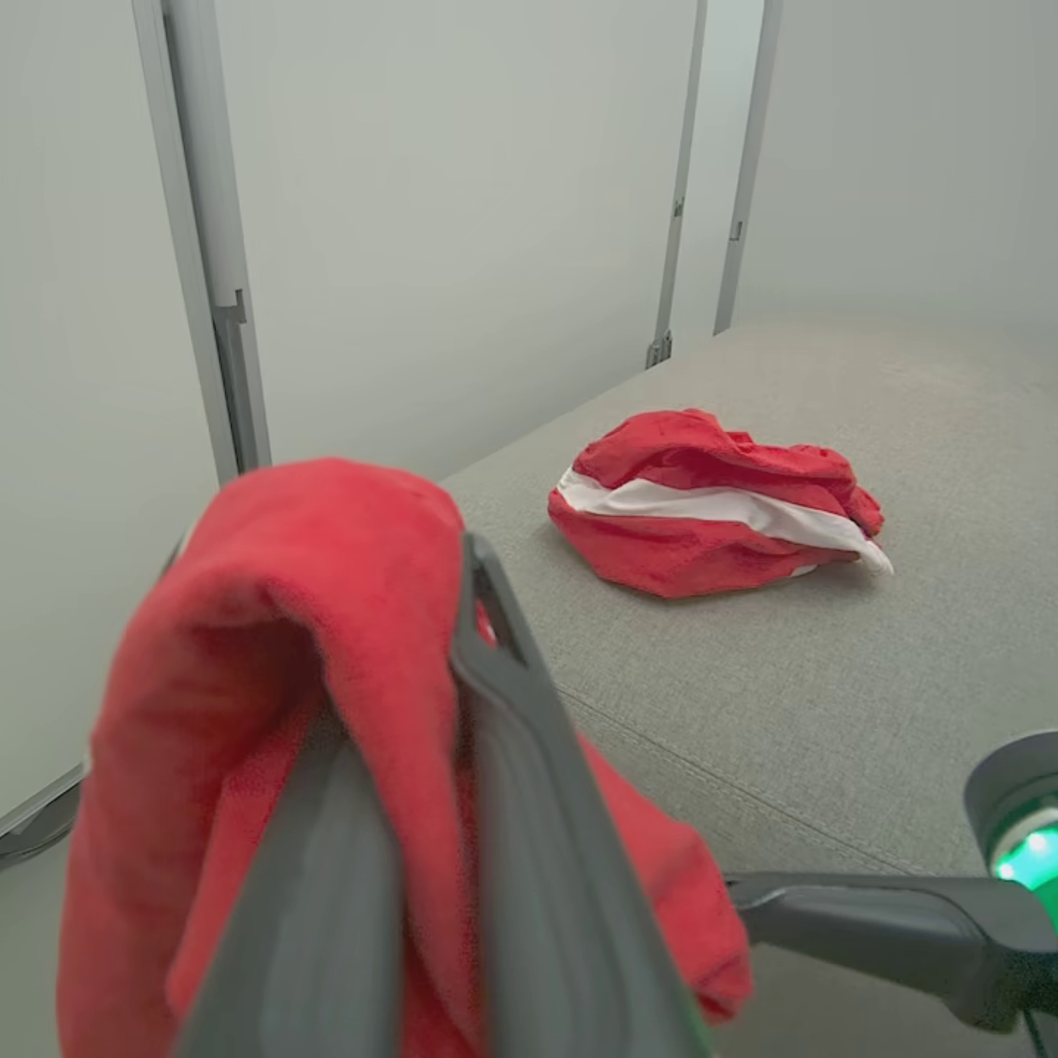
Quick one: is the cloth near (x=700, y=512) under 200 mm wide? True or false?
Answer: True.
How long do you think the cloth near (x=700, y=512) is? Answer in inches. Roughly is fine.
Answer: Around 8 in.
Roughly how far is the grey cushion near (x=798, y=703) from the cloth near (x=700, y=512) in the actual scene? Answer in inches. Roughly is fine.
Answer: Around 5 in.
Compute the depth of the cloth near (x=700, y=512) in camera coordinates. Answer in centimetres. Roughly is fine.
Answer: Around 46 cm.
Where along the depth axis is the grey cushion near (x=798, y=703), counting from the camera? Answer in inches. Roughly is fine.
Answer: Around 16 in.
